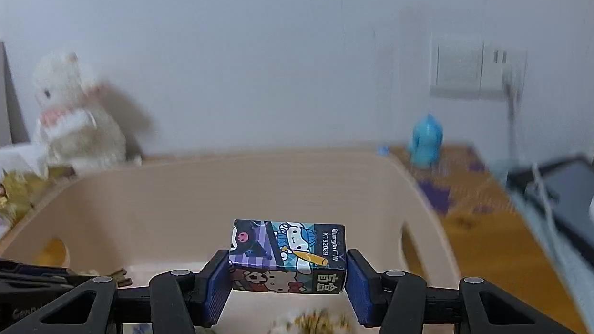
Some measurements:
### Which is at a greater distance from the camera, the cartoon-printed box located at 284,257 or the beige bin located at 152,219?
The beige bin.

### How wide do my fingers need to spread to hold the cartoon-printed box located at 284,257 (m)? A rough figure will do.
Approximately 0.03 metres.

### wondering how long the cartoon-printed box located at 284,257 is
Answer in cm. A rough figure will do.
Approximately 4 centimetres.

